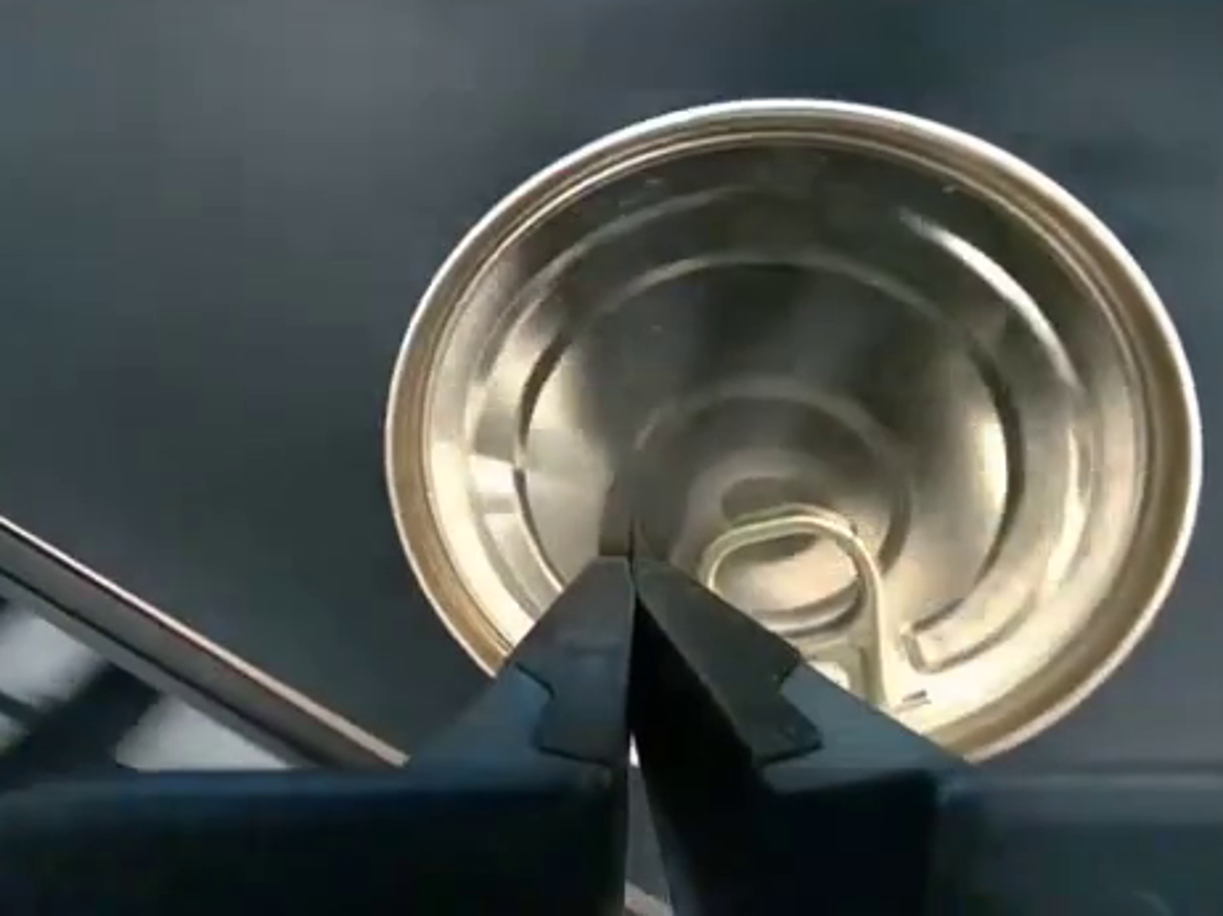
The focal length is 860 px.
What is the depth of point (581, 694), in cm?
6.8
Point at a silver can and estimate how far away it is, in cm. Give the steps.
Location: (790, 332)
Edge pixels: (406, 338), (1198, 482)
Size in pixels = √((1198 - 406)² + (482 - 338)²) = 805 px
True size ≈ 11.2 cm
Depth = focal length × true size / size in pixels = 860 × 11.2 / 805 = 12.0 cm
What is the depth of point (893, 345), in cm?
12.8
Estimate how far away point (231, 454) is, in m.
0.161
